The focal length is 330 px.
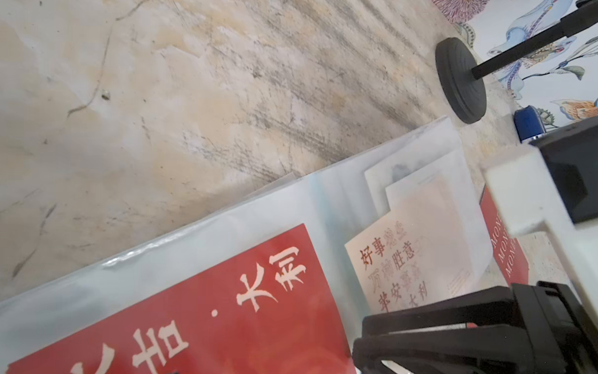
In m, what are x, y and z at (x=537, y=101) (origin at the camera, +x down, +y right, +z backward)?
(-0.154, 0.461, -0.699)

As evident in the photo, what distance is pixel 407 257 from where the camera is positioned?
0.770ft

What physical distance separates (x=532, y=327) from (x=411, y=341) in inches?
1.93

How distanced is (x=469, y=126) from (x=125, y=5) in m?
0.445

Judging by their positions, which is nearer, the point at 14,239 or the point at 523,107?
the point at 14,239

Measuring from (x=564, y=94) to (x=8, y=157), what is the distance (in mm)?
838

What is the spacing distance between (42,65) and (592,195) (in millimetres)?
205

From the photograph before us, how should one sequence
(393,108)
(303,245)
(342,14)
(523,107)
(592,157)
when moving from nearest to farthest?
(592,157)
(303,245)
(342,14)
(393,108)
(523,107)

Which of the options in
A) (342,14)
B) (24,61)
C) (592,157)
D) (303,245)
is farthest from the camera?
(342,14)

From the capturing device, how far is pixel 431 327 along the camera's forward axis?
18.0 cm

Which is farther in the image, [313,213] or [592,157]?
[313,213]

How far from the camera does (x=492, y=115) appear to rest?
56.3 centimetres

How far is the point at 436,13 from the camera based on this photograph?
499 millimetres

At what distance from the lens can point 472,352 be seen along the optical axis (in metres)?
0.140

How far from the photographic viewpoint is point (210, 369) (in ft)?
0.446

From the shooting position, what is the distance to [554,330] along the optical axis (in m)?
0.144

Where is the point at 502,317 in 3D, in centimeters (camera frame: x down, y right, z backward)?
(6.0, 9.8, -16.7)

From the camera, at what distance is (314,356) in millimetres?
172

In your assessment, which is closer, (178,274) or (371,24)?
(178,274)

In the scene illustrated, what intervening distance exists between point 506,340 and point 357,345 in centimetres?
7.1

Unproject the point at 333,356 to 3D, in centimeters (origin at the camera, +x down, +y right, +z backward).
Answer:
(8.8, 1.8, -18.0)

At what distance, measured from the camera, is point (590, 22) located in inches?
15.23

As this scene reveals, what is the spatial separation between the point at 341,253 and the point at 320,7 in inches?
8.01
